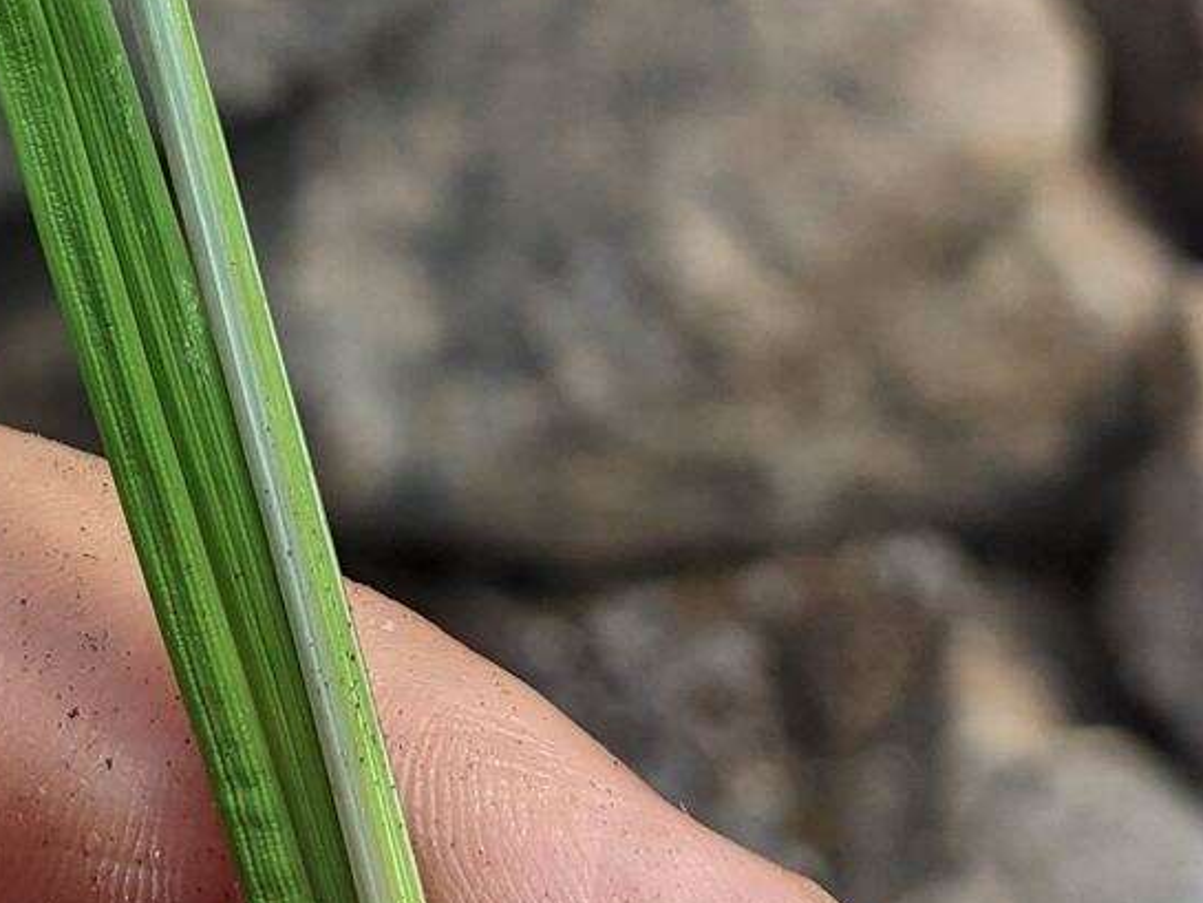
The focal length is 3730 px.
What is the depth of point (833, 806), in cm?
45.2
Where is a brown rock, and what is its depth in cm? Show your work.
Location: (716, 226)
Edges: (299, 345), (1087, 118)
Size in the image = √((1087 - 299)² + (345 - 118)²) = 820 px
Actual size ≈ 10.3 cm
Depth = focal length · actual size / size in the image = 3730 · 10.3 / 820 = 46.9 cm
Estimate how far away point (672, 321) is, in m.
0.460
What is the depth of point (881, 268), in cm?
45.9
